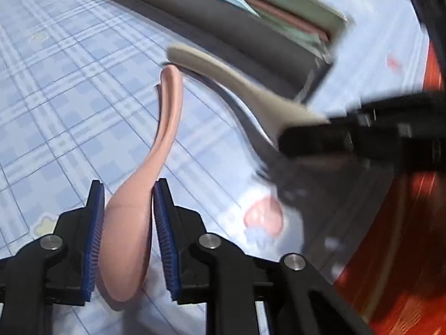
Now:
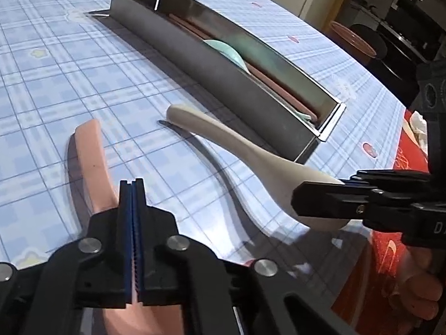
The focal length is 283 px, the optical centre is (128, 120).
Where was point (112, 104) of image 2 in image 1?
[110, 66]
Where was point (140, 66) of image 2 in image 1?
[136, 24]
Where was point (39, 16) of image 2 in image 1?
[36, 3]
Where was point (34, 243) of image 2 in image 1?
[47, 208]
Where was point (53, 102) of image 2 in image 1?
[55, 78]
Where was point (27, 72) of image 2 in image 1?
[29, 57]
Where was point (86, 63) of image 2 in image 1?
[83, 34]
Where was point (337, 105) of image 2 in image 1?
[343, 22]
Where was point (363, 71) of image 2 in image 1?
out of view
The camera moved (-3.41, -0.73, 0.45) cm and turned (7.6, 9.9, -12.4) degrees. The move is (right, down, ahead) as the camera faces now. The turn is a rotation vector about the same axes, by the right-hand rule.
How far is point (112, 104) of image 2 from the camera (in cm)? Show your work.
Match in image 1: (110, 66)
Lens distortion: small
Corrected for the turn = (110, 66) rotated by (-7.6, -9.9, 12.4) degrees = (69, 95)
Disparity in x = 69 - 112 = -43 px
Pixels from centre = 69 - 128 = -59 px
Depth = (focal length × move right - pixels from centre × move ahead) / disparity = (283 × (-3.41) - (-59) × 0.45) / (-43) = (-965.03 - (-26.55)) / (-43) = -938.48 / (-43) = 21.8 cm
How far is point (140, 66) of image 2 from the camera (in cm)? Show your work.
Match in image 1: (136, 24)
Lens distortion: small
Corrected for the turn = (136, 24) rotated by (-7.6, -9.9, 12.4) degrees = (104, 62)
Disparity in x = 104 - 140 = -36 px
Pixels from centre = 104 - 128 = -24 px
Depth = (focal length × move right - pixels from centre × move ahead) / disparity = (283 × (-3.41) - (-24) × 0.45) / (-36) = (-965.03 - (-10.8)) / (-36) = -954.23 / (-36) = 26.5 cm
